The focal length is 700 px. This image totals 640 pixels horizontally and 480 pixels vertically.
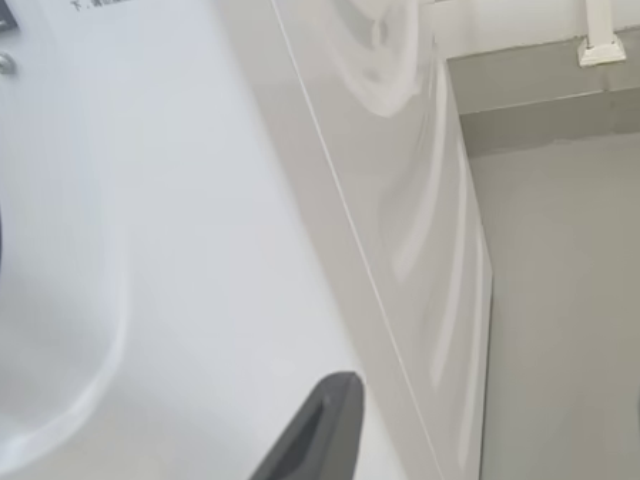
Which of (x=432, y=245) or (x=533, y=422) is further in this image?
(x=533, y=422)

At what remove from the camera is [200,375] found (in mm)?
368

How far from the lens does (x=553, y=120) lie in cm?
105.3

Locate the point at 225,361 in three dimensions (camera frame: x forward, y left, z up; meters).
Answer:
(0.359, 0.046, -0.060)

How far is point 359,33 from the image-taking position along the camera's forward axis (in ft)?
1.41

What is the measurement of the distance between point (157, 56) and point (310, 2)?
0.10 meters

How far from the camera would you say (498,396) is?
667 mm

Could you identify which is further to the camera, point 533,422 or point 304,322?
point 533,422

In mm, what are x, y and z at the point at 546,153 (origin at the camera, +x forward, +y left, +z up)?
(1076, -351, 140)

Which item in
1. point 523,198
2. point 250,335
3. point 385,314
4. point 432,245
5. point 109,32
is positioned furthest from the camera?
point 523,198

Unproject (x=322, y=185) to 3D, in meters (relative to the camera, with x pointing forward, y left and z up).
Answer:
(0.334, -0.002, 0.024)

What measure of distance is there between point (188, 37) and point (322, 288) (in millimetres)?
114

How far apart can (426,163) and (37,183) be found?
0.29 metres

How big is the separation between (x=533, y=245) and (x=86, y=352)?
614 mm

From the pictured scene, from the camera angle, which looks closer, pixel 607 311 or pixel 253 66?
pixel 253 66

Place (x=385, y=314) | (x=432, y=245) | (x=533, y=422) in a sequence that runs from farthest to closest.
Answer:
(x=533, y=422)
(x=432, y=245)
(x=385, y=314)

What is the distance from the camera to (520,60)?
1.21 metres

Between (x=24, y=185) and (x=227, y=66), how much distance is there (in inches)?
5.12

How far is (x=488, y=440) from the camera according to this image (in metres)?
0.62

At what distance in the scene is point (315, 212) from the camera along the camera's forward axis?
1.058 ft

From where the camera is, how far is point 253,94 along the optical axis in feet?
0.93

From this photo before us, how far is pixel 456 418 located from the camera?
0.53m

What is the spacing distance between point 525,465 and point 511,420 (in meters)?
0.06
